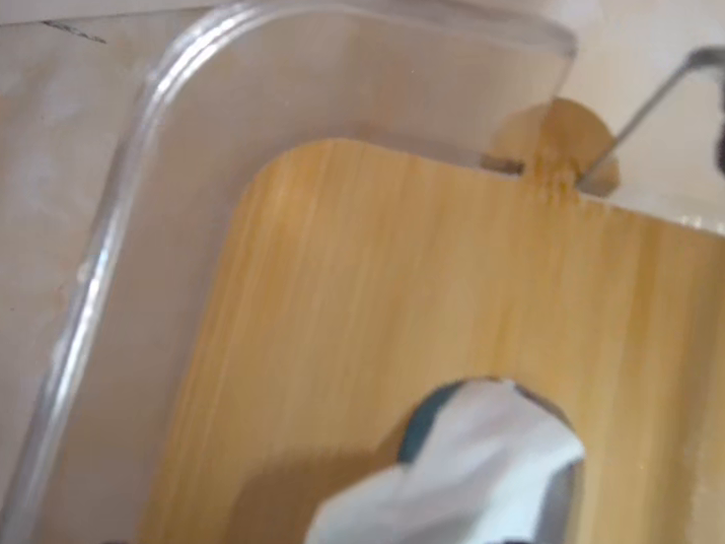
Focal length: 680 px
From where the picture was taken, pixel (277, 179) is about 123 millimeters away.
The estimated depth of the crumpled white sheet near (418, 524) from the camera is 111 millimeters.
From where the picture was taken, the bamboo plate near (638, 356) is about 120 millimeters away.
